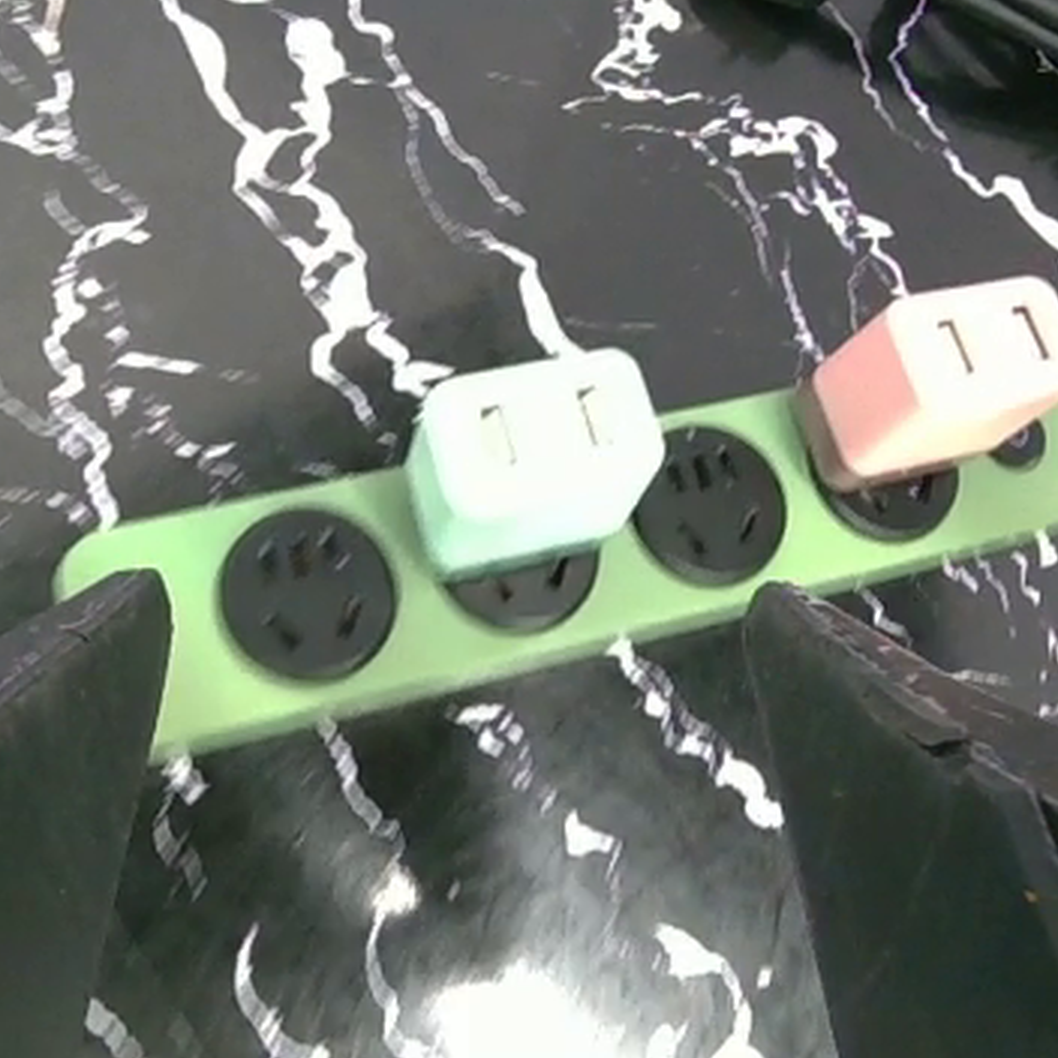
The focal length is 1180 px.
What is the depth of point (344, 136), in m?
0.305
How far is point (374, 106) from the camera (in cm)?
30.9
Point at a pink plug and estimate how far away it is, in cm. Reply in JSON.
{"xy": [960, 365], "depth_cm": 22.5}
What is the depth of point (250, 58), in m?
0.307
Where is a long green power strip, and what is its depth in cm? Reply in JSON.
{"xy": [223, 698], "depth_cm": 23.0}
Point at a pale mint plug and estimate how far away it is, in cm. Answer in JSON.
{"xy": [539, 455], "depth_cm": 20.4}
